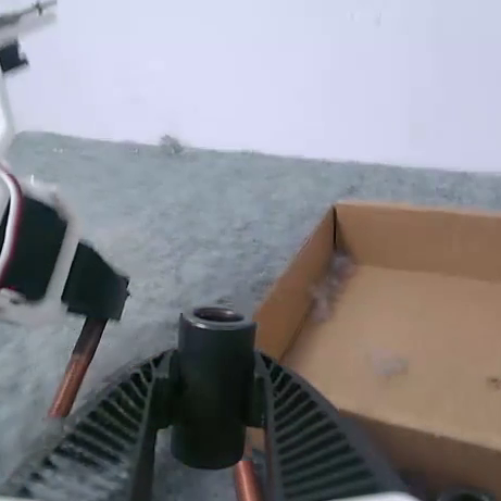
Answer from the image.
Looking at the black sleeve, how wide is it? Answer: About 1.7 cm
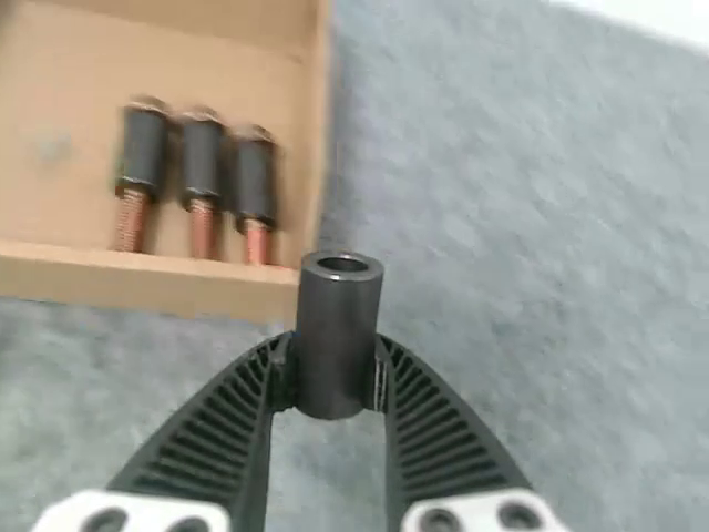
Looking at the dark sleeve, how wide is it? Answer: About 1.9 cm
